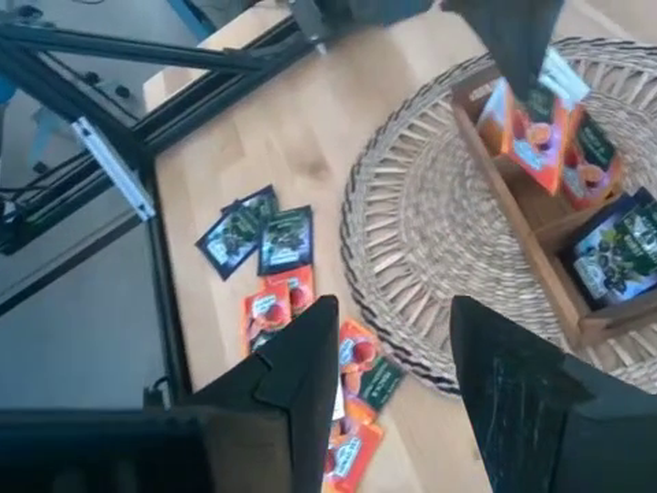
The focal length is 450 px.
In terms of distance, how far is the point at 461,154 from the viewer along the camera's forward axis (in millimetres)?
440

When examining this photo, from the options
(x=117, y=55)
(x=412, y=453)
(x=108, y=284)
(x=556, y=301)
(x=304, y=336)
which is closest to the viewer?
(x=304, y=336)

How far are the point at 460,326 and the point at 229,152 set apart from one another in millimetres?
551

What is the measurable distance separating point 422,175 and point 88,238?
78.22 inches

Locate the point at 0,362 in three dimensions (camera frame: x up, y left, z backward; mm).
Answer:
(-489, 1380, -1963)

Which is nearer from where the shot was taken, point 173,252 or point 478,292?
point 478,292

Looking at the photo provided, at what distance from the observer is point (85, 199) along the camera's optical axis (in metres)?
0.69

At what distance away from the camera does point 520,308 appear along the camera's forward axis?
35.5cm

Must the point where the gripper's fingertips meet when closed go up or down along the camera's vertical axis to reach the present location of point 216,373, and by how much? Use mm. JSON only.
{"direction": "down", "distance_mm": 112}

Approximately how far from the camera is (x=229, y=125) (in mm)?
627

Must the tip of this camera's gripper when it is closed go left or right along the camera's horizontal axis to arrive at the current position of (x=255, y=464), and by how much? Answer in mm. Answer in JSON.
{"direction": "left", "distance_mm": 25}

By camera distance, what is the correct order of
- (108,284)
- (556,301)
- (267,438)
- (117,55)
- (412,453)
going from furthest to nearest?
1. (108,284)
2. (117,55)
3. (412,453)
4. (556,301)
5. (267,438)

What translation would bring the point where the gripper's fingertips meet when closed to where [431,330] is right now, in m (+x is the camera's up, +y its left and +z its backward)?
(-0.054, -0.072, -0.273)

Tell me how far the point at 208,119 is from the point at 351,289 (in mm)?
371

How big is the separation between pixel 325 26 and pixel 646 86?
1.274 feet

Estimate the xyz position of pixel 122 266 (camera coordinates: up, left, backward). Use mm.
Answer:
(-81, 839, -1876)

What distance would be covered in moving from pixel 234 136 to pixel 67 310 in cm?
166.3

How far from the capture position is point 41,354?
6.136 ft

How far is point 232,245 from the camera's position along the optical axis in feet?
1.71

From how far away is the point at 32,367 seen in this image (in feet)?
6.11

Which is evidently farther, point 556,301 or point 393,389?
point 393,389

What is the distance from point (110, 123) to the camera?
61.6 cm

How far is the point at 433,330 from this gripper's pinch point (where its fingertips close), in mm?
287

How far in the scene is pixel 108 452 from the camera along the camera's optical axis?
0.119ft

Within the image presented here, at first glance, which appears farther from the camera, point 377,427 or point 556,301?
point 377,427

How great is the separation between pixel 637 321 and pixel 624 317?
0.02 metres

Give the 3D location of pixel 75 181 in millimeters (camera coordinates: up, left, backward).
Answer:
(99, 383, -701)
